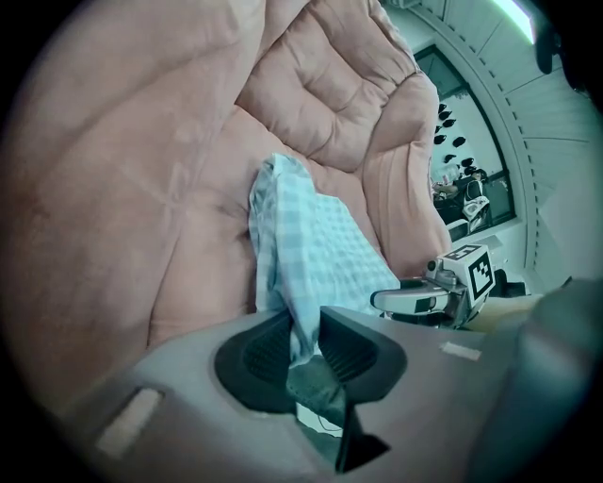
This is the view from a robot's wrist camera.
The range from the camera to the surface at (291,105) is 22.9 cm.
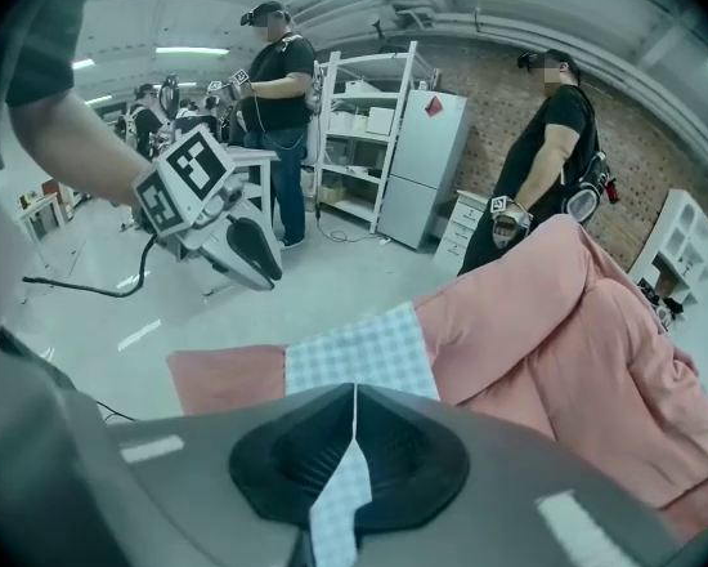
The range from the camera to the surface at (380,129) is 159.7 cm.
